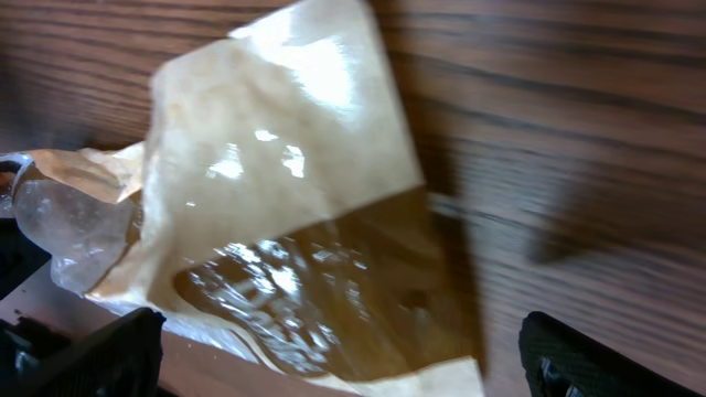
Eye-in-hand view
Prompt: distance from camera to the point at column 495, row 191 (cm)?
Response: 9.7

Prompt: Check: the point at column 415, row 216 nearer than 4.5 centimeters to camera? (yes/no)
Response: No

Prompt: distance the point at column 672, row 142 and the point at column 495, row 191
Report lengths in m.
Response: 0.037

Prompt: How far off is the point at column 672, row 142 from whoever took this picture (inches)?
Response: 2.9

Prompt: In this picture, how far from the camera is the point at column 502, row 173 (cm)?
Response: 9.3

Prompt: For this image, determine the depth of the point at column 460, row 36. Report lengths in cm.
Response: 8.0

